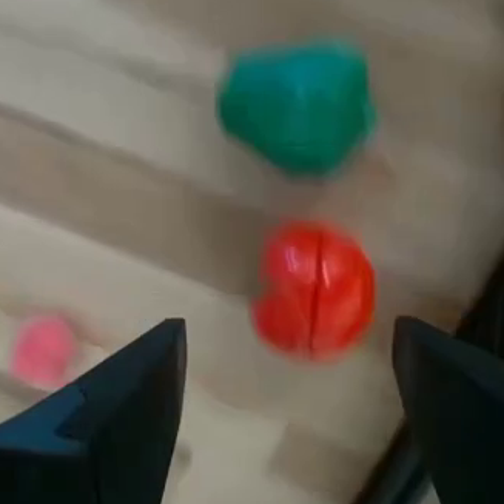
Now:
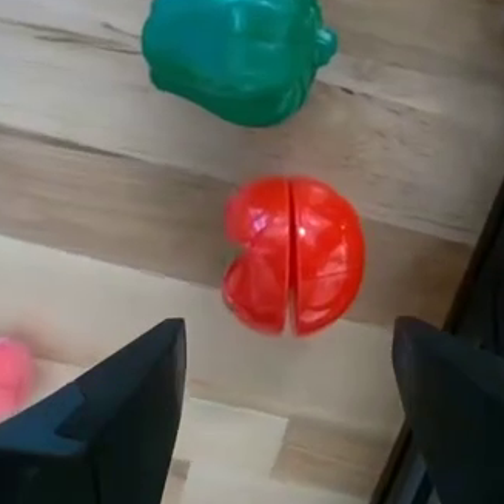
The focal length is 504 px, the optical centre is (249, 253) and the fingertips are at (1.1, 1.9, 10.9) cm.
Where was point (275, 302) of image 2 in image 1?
[295, 330]
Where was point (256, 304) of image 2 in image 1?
[279, 328]
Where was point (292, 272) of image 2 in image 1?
[313, 306]
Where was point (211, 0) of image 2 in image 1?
[282, 76]
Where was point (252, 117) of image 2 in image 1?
[300, 170]
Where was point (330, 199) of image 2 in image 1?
[353, 251]
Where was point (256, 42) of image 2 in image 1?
[313, 116]
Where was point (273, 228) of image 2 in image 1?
[302, 268]
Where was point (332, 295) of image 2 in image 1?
[342, 330]
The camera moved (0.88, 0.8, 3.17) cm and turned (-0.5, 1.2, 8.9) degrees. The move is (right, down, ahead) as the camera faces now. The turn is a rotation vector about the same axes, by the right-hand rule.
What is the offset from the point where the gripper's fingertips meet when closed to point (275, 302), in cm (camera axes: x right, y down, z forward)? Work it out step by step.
Match in image 1: (295, 330)
Lens distortion: small
Corrected for the turn = (295, 330) rotated by (0.5, -1.2, -8.9) degrees = (295, 318)
Shift in x = 295 - 275 = 20 px
Pixels from centre = 295 - 249 = 46 px
Depth = (focal length × move right - pixels from centre × move ahead) / shift = (504 × 0.88 - 46 × 3.17) / 20 = (443.52 - 145.82) / 20 = 297.7 / 20 = 14.9 cm
Right of the camera = (x - centre x) × depth / focal length = (275 - 249) × 14.9 / 504 = 0.8 cm
Down from the camera = (y - centre y) × depth / focal length = (302 - 253) × 14.9 / 504 = 1.4 cm
From the fingertips = (right, down, depth) - fingertips = (0.8, 1.4, 14.9) - (1.1, 1.9, 10.9) = (-0.3, -0.5, 4.0) cm
Would the fingertips close on that exact spot? no
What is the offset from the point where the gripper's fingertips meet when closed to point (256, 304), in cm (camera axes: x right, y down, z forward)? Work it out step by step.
Match in image 1: (279, 328)
Lens distortion: small
Corrected for the turn = (279, 328) rotated by (0.5, -1.2, -8.9) degrees = (279, 319)
Shift in x = 279 - 256 = 23 px
Pixels from centre = 279 - 249 = 30 px
Depth = (focal length × move right - pixels from centre × move ahead) / shift = (504 × 0.88 - 30 × 3.17) / 23 = (443.52 - 95.1) / 23 = 348.42 / 23 = 15.1 cm
Right of the camera = (x - centre x) × depth / focal length = (256 - 249) × 15.1 / 504 = 0.2 cm
Down from the camera = (y - centre y) × depth / focal length = (304 - 253) × 15.1 / 504 = 1.5 cm
From the fingertips = (right, down, depth) - fingertips = (0.2, 1.5, 15.1) - (1.1, 1.9, 10.9) = (-0.9, -0.4, 4.2) cm
Would the fingertips close on that exact spot? no
